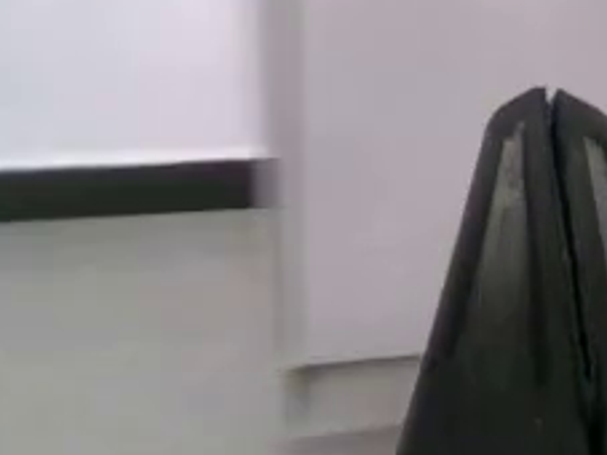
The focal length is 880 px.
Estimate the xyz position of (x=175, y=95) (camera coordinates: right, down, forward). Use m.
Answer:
(-0.092, -0.099, 0.661)

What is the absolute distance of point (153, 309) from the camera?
2.589 ft

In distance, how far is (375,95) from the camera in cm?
35.9

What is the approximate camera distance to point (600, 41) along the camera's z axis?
357mm

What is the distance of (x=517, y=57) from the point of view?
0.356m

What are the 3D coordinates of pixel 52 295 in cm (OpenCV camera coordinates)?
(-21.0, 5.6, 80.4)

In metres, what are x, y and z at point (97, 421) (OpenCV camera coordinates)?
(-0.163, 0.156, 0.766)

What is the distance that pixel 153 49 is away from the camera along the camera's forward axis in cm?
61.2

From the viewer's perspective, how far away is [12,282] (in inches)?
31.68

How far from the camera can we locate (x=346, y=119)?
0.367m

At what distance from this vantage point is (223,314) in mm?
778

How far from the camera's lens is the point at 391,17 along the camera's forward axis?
12.99 inches
